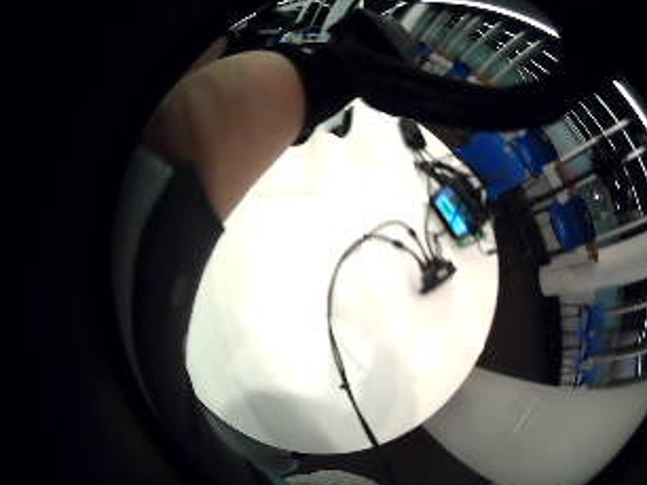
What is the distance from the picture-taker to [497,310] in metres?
1.073

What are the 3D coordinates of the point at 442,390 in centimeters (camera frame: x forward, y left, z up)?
(22.0, -22.4, -33.6)

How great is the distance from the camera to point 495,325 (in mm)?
1028

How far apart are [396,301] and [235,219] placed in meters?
0.367

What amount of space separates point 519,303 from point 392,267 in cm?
244.3

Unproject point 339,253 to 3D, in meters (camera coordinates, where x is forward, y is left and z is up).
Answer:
(0.324, -0.029, -0.020)

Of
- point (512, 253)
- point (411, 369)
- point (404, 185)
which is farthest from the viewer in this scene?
point (512, 253)

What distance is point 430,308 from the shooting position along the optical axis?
28.6 cm

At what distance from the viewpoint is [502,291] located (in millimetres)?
1127

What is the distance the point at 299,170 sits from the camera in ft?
1.261

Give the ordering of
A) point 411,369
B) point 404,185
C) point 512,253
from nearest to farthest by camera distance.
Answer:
point 411,369, point 404,185, point 512,253

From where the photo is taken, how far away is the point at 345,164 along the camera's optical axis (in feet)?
1.273

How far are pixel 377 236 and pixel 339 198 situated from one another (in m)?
0.114

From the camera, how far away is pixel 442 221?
337 mm

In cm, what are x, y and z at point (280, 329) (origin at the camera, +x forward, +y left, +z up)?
(28.3, 8.6, -14.7)

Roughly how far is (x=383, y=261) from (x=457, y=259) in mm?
191

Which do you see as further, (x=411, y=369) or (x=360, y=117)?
(x=360, y=117)

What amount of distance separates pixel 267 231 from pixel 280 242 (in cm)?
3.6

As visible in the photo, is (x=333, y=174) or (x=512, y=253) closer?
(x=333, y=174)

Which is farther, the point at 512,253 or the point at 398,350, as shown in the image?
the point at 512,253

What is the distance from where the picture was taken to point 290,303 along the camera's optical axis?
11.68 inches

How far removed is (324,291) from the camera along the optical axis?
0.993 feet

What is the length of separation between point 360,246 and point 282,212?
6.76 inches
